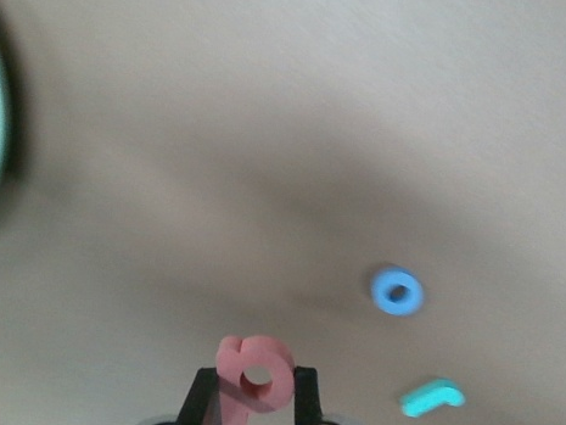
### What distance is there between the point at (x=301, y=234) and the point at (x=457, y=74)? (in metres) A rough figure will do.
0.11 metres

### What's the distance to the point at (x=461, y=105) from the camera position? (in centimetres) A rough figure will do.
22 centimetres

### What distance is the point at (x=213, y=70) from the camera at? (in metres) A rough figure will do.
0.23 metres

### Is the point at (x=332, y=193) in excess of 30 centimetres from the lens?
no

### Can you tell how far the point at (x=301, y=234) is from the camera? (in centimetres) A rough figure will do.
25 centimetres

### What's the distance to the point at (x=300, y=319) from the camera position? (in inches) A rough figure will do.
11 inches

